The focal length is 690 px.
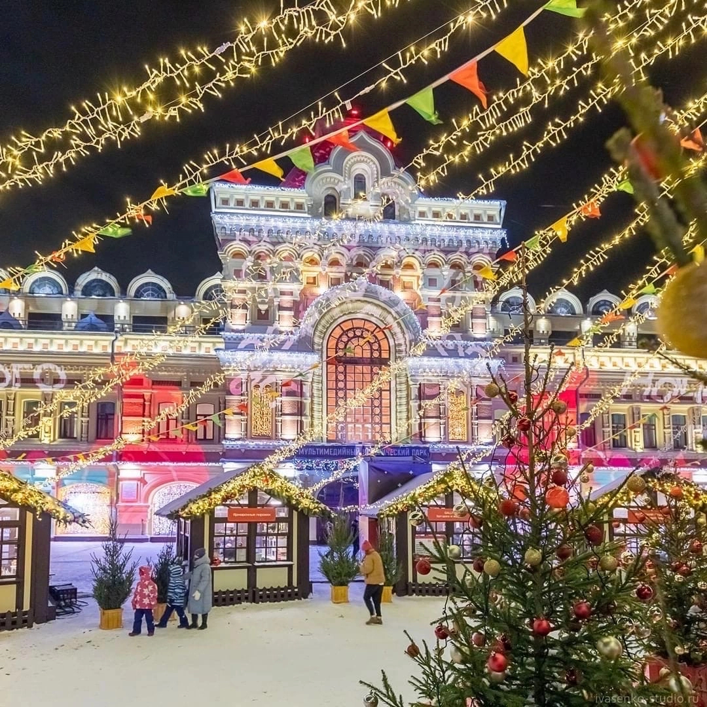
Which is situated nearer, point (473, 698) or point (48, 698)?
point (473, 698)

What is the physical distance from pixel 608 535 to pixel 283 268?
1899 cm

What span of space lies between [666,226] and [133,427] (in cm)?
3112

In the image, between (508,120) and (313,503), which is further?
(313,503)

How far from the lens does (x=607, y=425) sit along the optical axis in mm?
34250

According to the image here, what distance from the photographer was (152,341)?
31.2m

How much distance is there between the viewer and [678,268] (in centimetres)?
118

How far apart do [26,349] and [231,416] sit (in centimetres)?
975

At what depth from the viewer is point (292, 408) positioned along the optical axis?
29391mm

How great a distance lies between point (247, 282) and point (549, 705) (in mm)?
27094

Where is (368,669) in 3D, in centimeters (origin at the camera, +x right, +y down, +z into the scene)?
(20, 434, 945)

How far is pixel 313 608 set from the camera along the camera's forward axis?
47.5ft

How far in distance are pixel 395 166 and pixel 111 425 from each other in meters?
17.5

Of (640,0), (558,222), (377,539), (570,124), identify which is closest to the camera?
(640,0)

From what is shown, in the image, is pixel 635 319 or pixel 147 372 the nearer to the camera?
pixel 635 319

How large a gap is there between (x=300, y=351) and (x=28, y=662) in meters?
20.3

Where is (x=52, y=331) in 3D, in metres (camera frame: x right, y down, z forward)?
(-13.33, -0.97, 30.47)

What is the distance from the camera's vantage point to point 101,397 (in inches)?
1219

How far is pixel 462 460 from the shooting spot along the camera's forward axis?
17.4ft

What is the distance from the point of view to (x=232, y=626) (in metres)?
12.5

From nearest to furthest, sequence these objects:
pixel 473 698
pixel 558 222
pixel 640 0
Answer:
pixel 473 698, pixel 640 0, pixel 558 222

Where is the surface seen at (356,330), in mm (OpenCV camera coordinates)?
(132, -1011, 30781)

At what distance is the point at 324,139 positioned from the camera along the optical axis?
8977 mm
